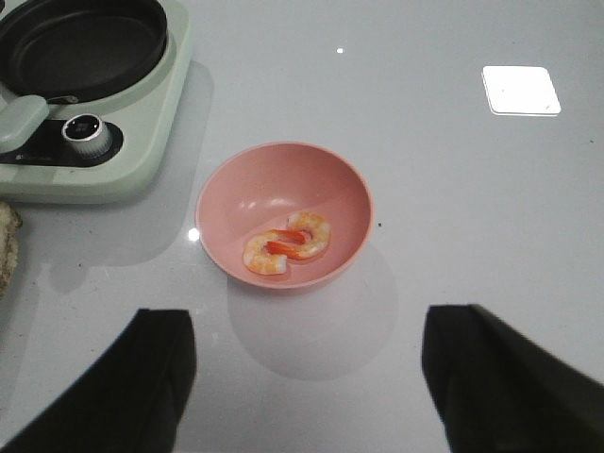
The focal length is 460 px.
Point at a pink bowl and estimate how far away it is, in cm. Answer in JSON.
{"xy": [271, 181], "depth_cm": 40.5}
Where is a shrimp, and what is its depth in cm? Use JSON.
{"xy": [313, 226], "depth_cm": 39.9}
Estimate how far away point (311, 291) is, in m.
0.355
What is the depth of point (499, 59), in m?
0.541
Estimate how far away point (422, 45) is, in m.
0.556
